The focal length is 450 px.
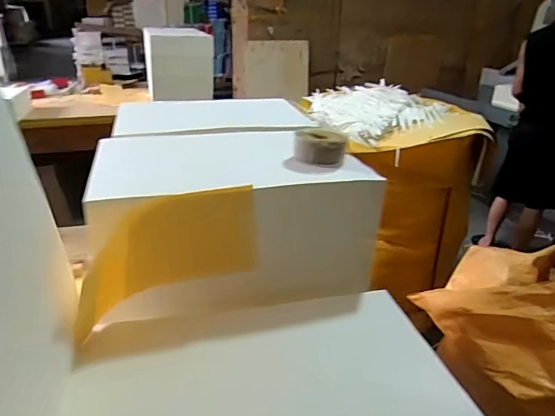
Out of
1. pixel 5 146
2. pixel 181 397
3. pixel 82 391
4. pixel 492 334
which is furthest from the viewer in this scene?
pixel 492 334

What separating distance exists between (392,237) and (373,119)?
517mm

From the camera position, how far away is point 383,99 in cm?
214.9

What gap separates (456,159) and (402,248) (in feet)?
1.402

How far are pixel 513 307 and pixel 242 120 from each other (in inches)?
32.31

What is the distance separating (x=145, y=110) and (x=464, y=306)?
0.981 m

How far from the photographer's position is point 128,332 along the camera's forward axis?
0.528 m

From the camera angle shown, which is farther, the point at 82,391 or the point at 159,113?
the point at 159,113

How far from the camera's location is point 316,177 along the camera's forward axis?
623mm

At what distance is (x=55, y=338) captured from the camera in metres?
0.423

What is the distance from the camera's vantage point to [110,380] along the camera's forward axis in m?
0.499

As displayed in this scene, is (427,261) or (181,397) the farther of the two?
(427,261)

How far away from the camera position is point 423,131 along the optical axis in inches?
74.47

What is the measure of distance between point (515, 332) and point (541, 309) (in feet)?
0.275

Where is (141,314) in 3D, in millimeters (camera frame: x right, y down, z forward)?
(-167, 130, 540)

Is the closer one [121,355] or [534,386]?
[121,355]

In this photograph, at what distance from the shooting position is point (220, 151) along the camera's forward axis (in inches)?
26.44

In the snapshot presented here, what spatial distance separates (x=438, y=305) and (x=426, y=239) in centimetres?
62.9

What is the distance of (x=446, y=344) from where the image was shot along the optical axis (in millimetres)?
1329

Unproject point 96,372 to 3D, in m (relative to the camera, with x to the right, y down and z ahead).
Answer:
(-0.204, 0.185, 0.492)

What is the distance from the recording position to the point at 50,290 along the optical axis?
0.425 metres

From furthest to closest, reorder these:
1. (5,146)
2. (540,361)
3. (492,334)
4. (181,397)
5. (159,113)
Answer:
(492,334) → (540,361) → (159,113) → (181,397) → (5,146)

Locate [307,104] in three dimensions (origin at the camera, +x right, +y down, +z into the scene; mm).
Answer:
(156, -543, 2384)
